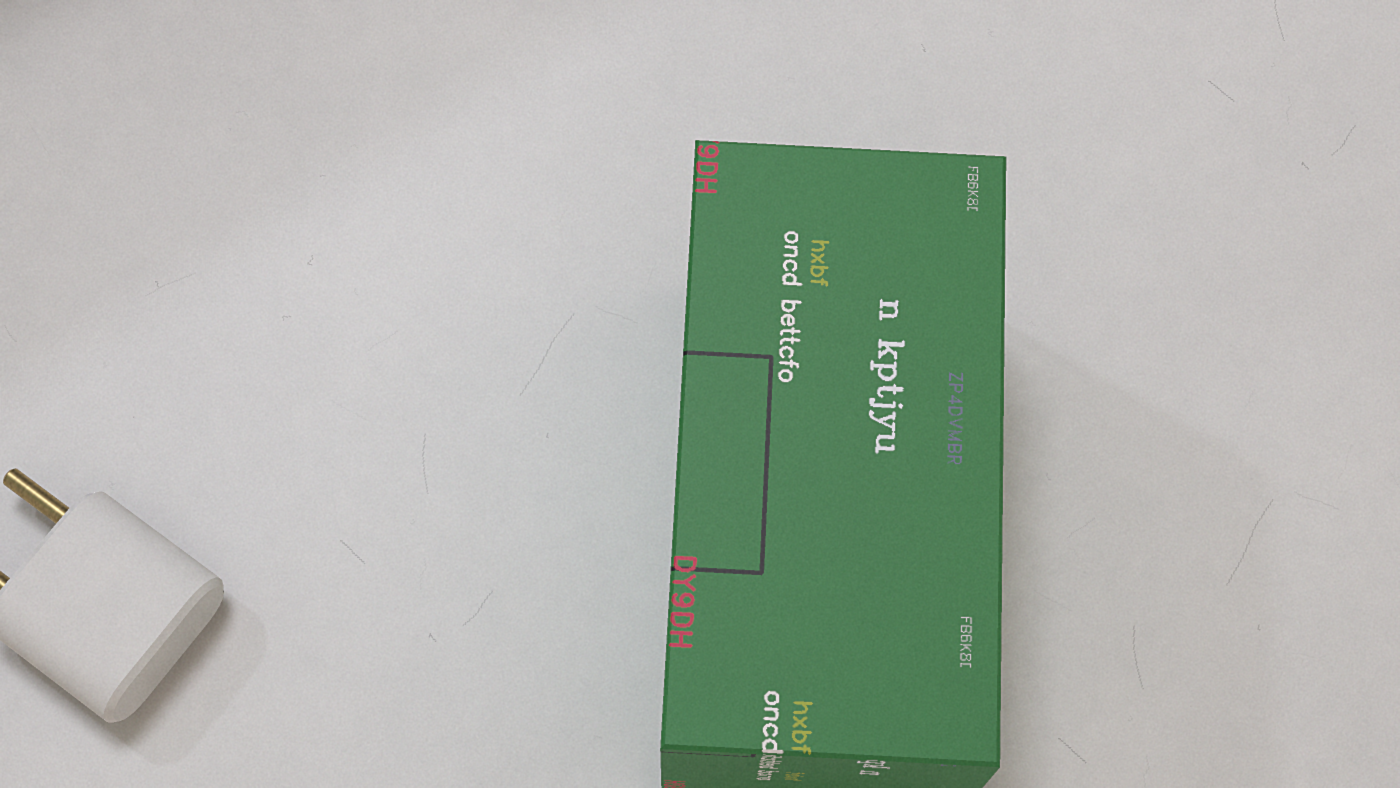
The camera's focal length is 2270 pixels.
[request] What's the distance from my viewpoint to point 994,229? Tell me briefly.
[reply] 43.3 cm.
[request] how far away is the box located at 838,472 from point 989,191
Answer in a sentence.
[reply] I get 6.4 cm.
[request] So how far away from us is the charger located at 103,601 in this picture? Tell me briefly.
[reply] Approximately 46.8 cm.
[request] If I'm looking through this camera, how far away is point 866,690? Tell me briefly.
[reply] Around 40.5 cm.
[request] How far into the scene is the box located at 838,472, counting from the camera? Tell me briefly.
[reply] 41.7 cm from the camera.
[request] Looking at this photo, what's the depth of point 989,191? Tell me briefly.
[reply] Depth: 43.6 cm.
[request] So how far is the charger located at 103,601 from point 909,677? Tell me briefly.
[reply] roughly 17.2 cm
